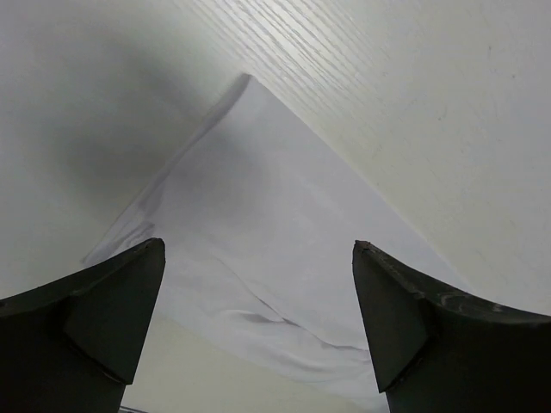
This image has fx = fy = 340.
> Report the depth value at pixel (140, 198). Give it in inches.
10.2 in
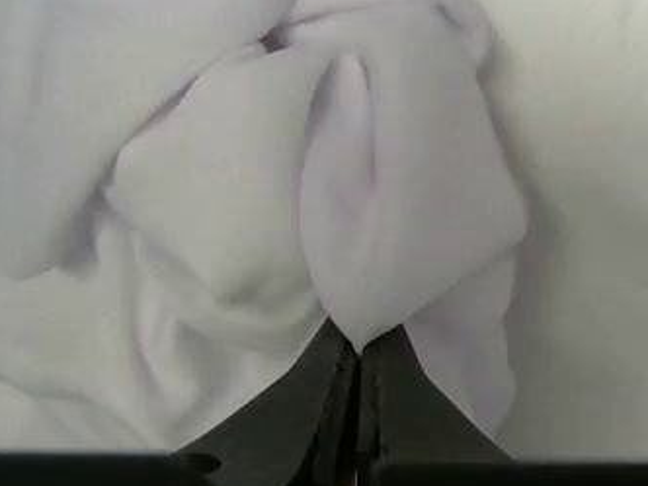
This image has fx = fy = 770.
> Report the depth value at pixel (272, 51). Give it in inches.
7.1 in
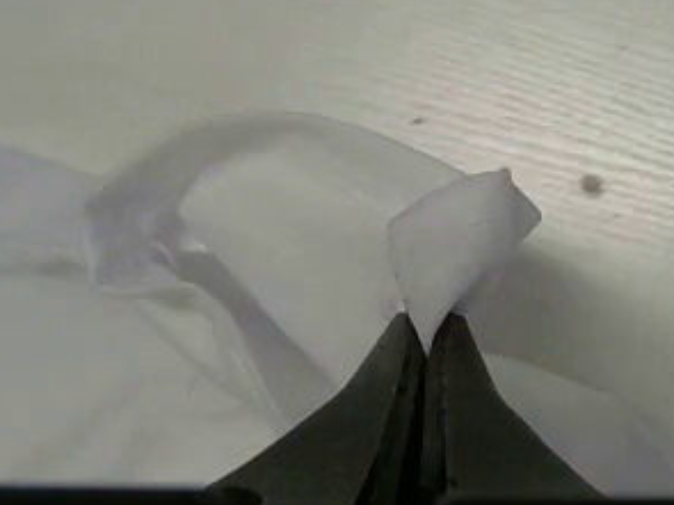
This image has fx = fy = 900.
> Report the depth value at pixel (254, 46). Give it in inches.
11.3 in
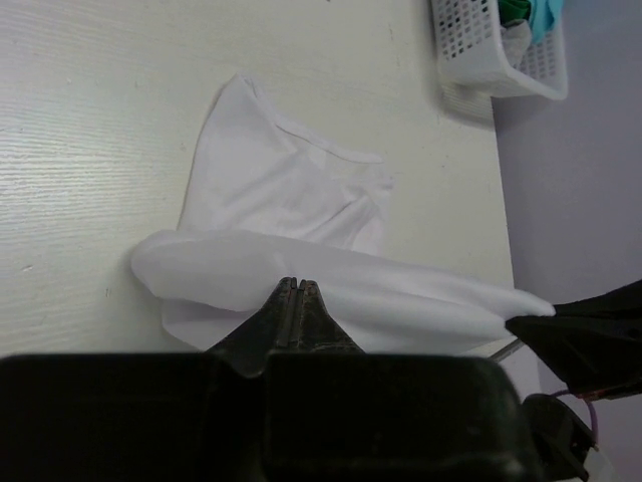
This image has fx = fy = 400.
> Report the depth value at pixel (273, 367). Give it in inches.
1.6 in
